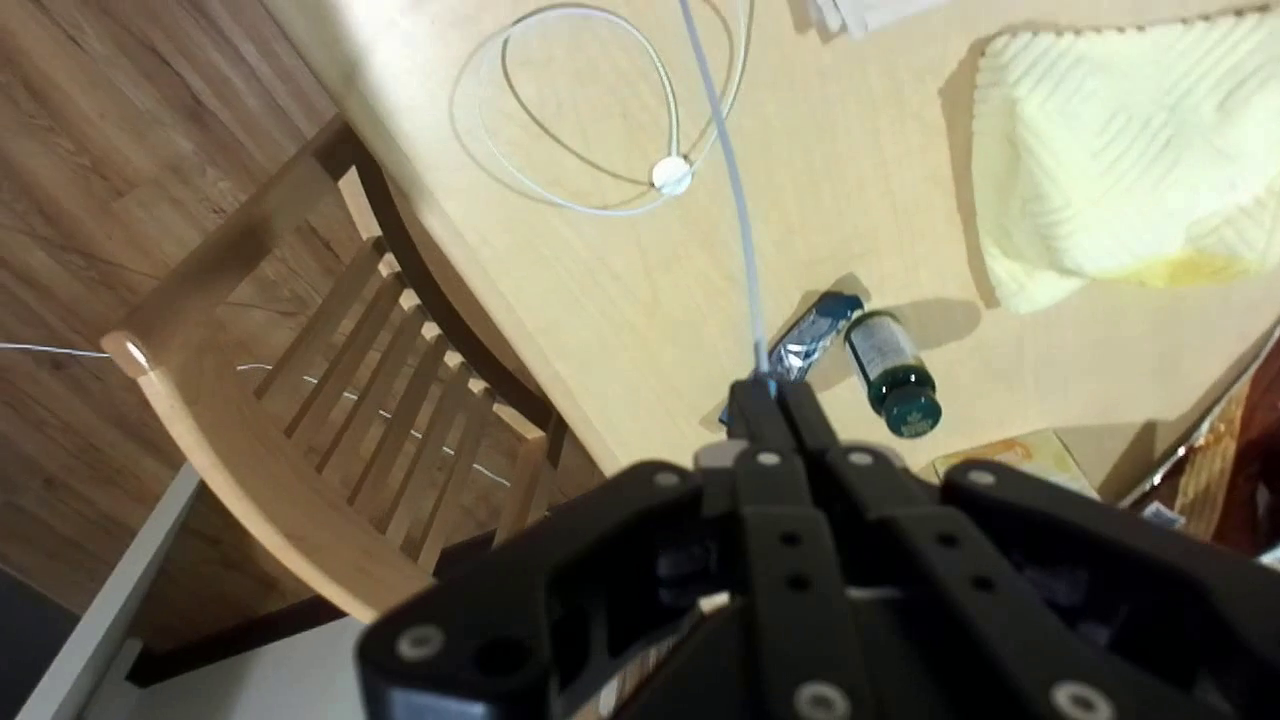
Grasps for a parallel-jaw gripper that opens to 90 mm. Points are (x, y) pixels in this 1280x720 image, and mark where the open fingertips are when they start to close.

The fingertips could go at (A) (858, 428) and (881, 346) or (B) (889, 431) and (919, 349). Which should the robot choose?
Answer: B

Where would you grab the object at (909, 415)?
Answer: [[857, 411], [945, 370]]

